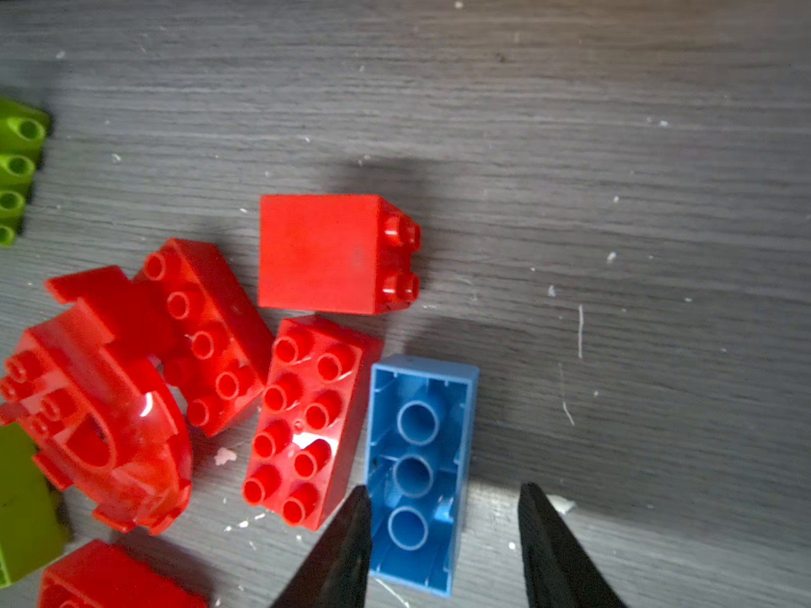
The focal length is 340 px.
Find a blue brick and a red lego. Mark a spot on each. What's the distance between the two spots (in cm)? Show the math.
Blue brick: at (423, 391), depth ≈ 10.6 cm
Red lego: at (338, 243), depth ≈ 9.4 cm
Offset across the image ≈ 4.6 cm
Depth offset = 10.6 - 9.4 = 1.2 cm
Distance = √(offset across the image² + depth offset²) = √(4.6² + 1.2²) = 4.8 cm
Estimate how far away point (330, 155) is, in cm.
12.8
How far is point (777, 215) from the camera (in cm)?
9.9
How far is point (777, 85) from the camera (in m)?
0.098
